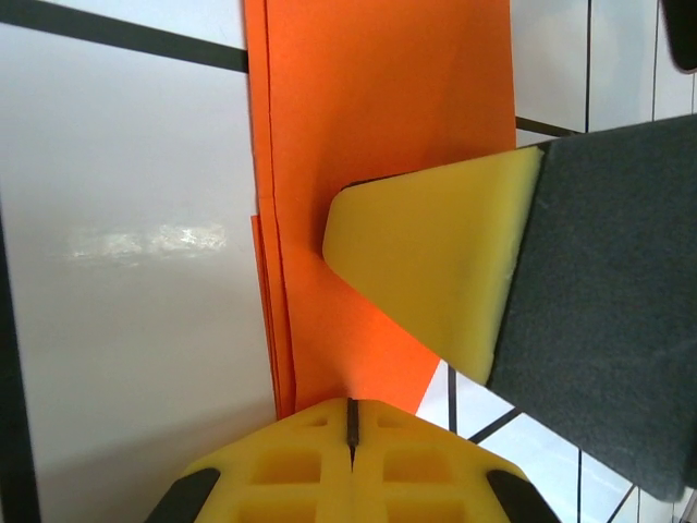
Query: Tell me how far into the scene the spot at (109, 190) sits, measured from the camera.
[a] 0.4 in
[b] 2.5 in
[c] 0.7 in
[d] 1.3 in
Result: b
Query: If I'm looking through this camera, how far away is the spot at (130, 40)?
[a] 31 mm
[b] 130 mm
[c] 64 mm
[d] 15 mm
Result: c
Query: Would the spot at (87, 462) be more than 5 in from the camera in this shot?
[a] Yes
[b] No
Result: b
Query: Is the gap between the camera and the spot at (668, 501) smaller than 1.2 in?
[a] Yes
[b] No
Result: b
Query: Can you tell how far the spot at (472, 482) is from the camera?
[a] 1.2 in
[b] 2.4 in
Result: b
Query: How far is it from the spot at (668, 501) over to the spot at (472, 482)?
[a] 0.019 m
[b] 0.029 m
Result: b
